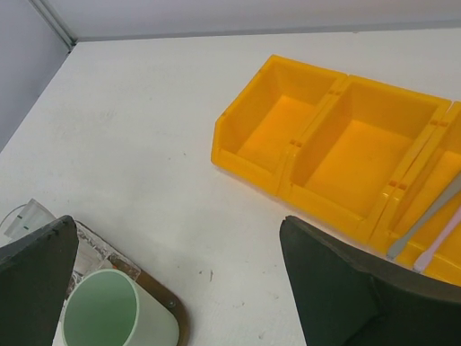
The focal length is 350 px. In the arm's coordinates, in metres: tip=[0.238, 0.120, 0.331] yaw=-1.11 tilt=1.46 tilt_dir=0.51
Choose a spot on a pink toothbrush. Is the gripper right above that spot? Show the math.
Pink toothbrush: pixel (425, 258)
Going straight down, the gripper lands at: (286, 338)
Error right in the image ≈ 0.150 m
Error up in the image ≈ 0.056 m
Image right, in the arm's axes = (cos(yaw), sin(yaw)) = (cos(-1.11), sin(-1.11)) = (0.445, -0.896)
Image up, in the arm's axes = (-sin(yaw), cos(yaw)) = (0.896, 0.445)
Move = error right · image right + error up · image up = 0.150 · (0.445, -0.896) + 0.056 · (0.896, 0.445) = (0.117, -0.109) m
Target = tip + move = (0.238, 0.120) + (0.117, -0.109) = (0.355, 0.011) m
Distance to move = √(0.117² + (-0.109)²) = 0.160 m
Lined up (within 0.02 m)? 0.160 ≥ 0.02, so no
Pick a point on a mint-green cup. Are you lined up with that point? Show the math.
Mint-green cup: pixel (116, 323)
Going straight down, the gripper lands at: (286, 338)
Error right in the image ≈ -0.182 m
Error up in the image ≈ 0.014 m
Image right, in the arm's axes = (cos(yaw), sin(yaw)) = (cos(-1.11), sin(-1.11)) = (0.445, -0.896)
Image up, in the arm's axes = (-sin(yaw), cos(yaw)) = (0.896, 0.445)
Move = error right · image right + error up · image up = -0.182 · (0.445, -0.896) + 0.014 · (0.896, 0.445) = (-0.068, 0.169) m
Target = tip + move = (0.238, 0.120) + (-0.068, 0.169) = (0.170, 0.289) m
Distance to move = √((-0.068)² + 0.169²) = 0.182 m
Lined up (within 0.02 m)? 0.182 ≥ 0.02, so no
